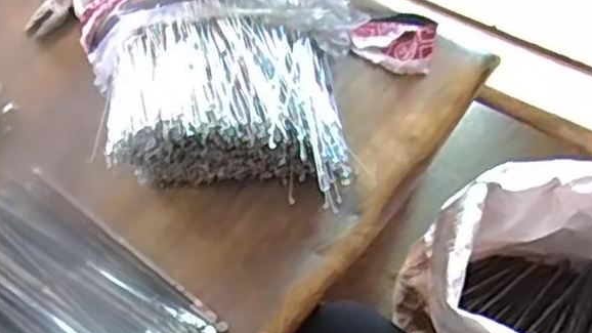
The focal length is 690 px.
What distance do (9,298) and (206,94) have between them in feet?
0.605

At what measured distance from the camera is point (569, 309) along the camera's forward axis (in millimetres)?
745

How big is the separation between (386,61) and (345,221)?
0.143 meters

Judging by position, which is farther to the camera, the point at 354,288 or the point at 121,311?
the point at 354,288

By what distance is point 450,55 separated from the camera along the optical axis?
0.568 metres

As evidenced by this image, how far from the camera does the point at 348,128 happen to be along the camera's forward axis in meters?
0.542

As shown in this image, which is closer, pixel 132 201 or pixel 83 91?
pixel 132 201

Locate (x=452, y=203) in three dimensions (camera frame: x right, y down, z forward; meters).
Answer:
(0.126, 0.031, 0.574)

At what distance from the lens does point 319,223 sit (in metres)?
0.492

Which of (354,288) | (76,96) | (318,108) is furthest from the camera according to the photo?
(354,288)

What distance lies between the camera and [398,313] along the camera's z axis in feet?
2.268

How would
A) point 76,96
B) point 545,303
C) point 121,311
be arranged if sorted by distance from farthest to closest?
point 545,303, point 76,96, point 121,311

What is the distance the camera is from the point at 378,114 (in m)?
0.543

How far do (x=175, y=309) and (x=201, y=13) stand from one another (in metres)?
0.206

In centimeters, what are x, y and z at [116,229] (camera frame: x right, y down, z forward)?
(-12.6, 4.4, 47.5)

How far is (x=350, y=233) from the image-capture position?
19.35 inches

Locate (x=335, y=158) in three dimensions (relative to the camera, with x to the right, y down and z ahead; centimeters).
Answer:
(2.6, -0.5, 47.0)

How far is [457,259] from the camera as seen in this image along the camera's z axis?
0.531 m

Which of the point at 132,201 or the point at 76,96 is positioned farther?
the point at 76,96

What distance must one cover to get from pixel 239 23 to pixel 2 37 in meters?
0.208

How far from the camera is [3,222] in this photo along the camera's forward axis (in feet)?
1.504

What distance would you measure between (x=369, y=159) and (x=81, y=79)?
0.235 meters

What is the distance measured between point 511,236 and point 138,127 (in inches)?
13.52
